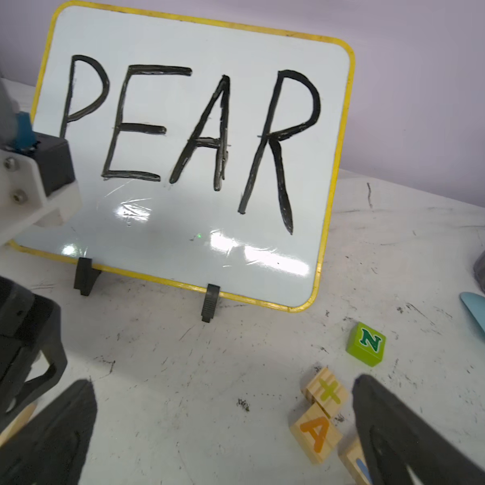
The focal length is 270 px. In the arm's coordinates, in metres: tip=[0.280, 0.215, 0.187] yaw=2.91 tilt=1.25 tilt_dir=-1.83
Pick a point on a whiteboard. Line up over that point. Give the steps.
Whiteboard: pixel (162, 226)
Spot straight below the gripper: (204, 469)
Error right in the image ~ -0.057 m
Error up in the image ~ 0.186 m
Image right, in the arm's axes = (cos(yaw), sin(yaw)) = (cos(2.91), sin(2.91)) = (-0.973, 0.230)
Image up, in the arm's axes = (-sin(yaw), cos(yaw)) = (-0.230, -0.973)
Move = error right * image right + error up * image up = -0.057 * (-0.973, 0.230) + 0.186 * (-0.230, -0.973) = (0.013, -0.194) m
Target = tip + move = (0.280, 0.215) + (0.013, -0.194) = (0.293, 0.021) m
Distance to move = sqrt(0.013**2 + (-0.194)**2) = 0.194 m
Already lined up (within 0.02 m)? 0.194 >= 0.02, so no
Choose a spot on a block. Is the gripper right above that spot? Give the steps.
Block: pixel (318, 437)
Spot straight below the gripper: (204, 469)
Error right in the image ~ 0.095 m
Error up in the image ~ 0.019 m
Image right, in the arm's axes = (cos(yaw), sin(yaw)) = (cos(2.91), sin(2.91)) = (-0.973, 0.230)
Image up, in the arm's axes = (-sin(yaw), cos(yaw)) = (-0.230, -0.973)
Move = error right * image right + error up * image up = 0.095 * (-0.973, 0.230) + 0.019 * (-0.230, -0.973) = (-0.097, 0.003) m
Target = tip + move = (0.280, 0.215) + (-0.097, 0.003) = (0.183, 0.218) m
Distance to move = sqrt((-0.097)**2 + 0.003**2) = 0.097 m
Lined up (within 0.02 m)? 0.097 >= 0.02, so no
